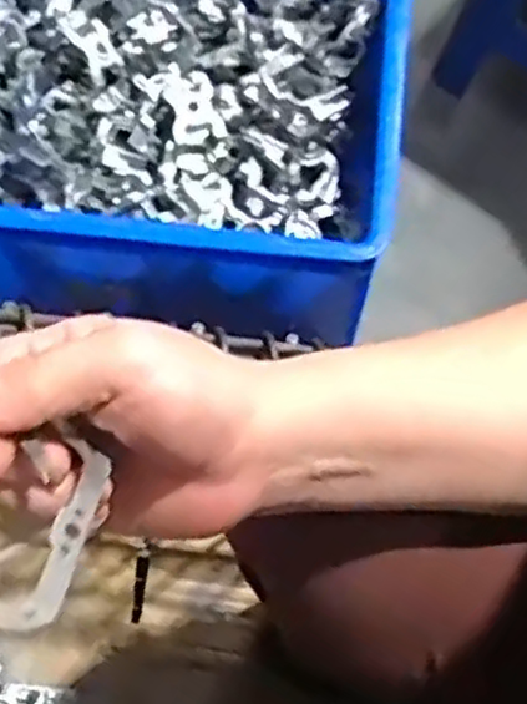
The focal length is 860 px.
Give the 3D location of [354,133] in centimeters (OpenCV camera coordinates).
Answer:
(8.9, -21.0, 85.4)

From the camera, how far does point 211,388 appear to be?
0.882ft

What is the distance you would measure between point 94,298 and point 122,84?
20.6 centimetres

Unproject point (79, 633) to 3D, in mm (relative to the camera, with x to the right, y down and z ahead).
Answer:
(-159, 243, 725)

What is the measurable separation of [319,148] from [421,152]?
0.33 metres

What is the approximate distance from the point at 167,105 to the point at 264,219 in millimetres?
135

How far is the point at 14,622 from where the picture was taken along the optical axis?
220mm

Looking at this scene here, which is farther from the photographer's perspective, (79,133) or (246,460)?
(79,133)

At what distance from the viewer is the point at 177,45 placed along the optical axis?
0.85 meters

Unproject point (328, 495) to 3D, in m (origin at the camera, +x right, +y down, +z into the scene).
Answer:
(0.023, 0.051, 0.303)

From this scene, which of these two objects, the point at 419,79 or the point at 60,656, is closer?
the point at 60,656

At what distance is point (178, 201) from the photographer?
2.522 ft

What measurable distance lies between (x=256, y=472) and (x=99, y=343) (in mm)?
67

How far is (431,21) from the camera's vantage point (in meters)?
1.23

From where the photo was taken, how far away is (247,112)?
829 millimetres

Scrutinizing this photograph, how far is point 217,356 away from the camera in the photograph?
0.949 feet

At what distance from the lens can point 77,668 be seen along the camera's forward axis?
71.4 cm

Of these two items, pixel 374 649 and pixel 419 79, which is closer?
pixel 374 649

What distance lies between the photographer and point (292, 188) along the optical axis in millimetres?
804

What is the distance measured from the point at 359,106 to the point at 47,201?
30.4 centimetres

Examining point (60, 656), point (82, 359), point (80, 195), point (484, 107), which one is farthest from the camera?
point (484, 107)

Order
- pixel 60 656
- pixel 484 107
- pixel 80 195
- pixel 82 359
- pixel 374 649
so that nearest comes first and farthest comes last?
pixel 82 359, pixel 374 649, pixel 60 656, pixel 80 195, pixel 484 107

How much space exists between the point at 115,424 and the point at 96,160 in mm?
622
